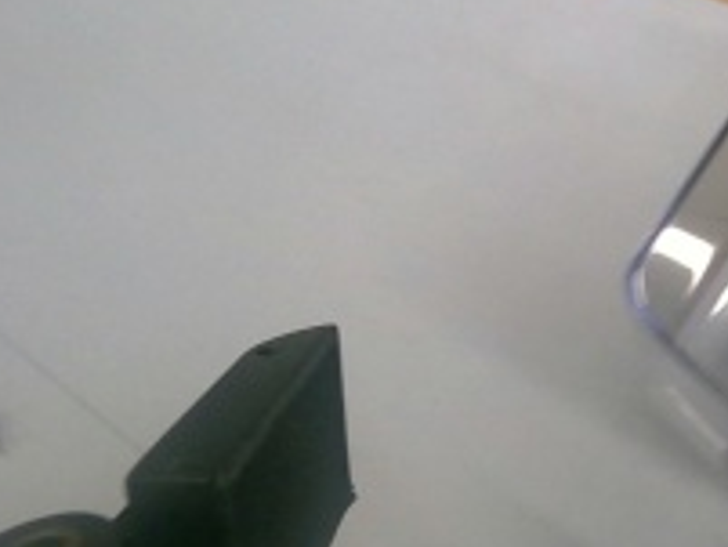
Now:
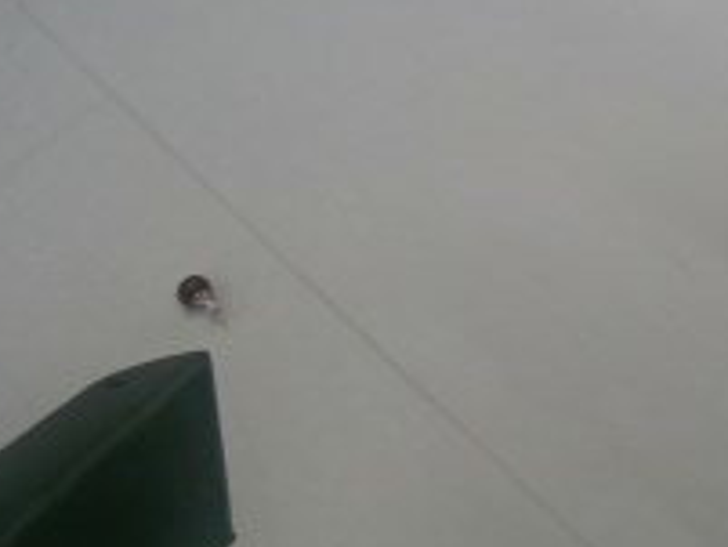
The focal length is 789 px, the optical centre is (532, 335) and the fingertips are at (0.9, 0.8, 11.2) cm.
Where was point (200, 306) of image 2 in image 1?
out of view
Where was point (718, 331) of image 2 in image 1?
[442, 399]
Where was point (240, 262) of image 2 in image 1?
[18, 392]
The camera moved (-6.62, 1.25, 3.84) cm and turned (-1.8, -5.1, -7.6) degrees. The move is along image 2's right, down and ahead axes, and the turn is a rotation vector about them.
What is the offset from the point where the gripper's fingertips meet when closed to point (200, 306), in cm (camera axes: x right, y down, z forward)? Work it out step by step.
In image 1: out of view, so can't triangulate
Depth by eye ≈ 26.0 cm
Right of the camera = (x - centre x) × depth / focal length = (200 - 532) × 26.0 / 789 = -10.9 cm
Down from the camera = (y - centre y) × depth / focal length = (306 - 335) × 26.0 / 789 = -1.0 cm
Offset = (right, down, depth) - fingertips = (-10.9, -1.0, 26.0) - (0.9, 0.8, 11.2) = (-11.8, -1.8, 14.8) cm
Is that point where the fingertips would close? no
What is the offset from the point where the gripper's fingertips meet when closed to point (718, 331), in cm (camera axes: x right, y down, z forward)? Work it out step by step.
In image 1: (442, 399)
Lens distortion: small
Corrected for the turn = (442, 399) rotated by (1.8, 5.1, 7.6) degrees = (507, 366)
Shift in x = 507 - 718 = -211 px
Pixels from centre = 507 - 532 = -25 px
Depth = (focal length × move right - pixels from centre × move ahead) / shift = (789 × (-6.62) - (-25) × 3.84) / (-211) = (-5223.18 - (-96)) / (-211) = -5127.18 / (-211) = 24.3 cm
Right of the camera = (x - centre x) × depth / focal length = (718 - 532) × 24.3 / 789 = 5.7 cm
Down from the camera = (y - centre y) × depth / focal length = (331 - 335) × 24.3 / 789 = -0.1 cm
Offset = (right, down, depth) - fingertips = (5.7, -0.1, 24.3) - (0.9, 0.8, 11.2) = (4.8, -0.9, 13.1) cm
Is that point where the fingertips would close? no
